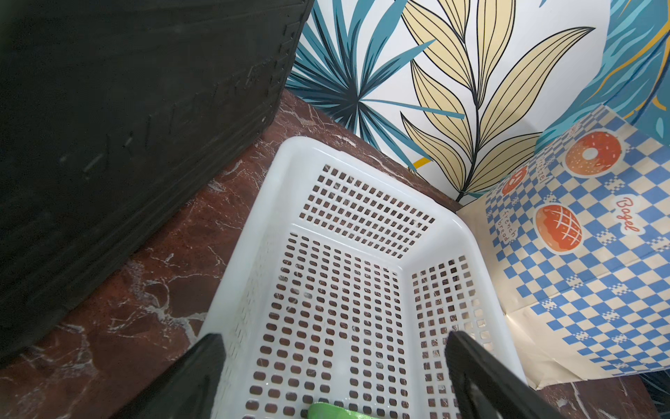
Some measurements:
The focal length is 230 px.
the white perforated basket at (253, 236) lateral offset from jaws: left: 0.055 m
the bag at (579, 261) offset left or right of the jaws: right: 0.263 m
the white perforated basket depth estimate: 0.161 m
TCP to the bag along tool axis: 0.137 m
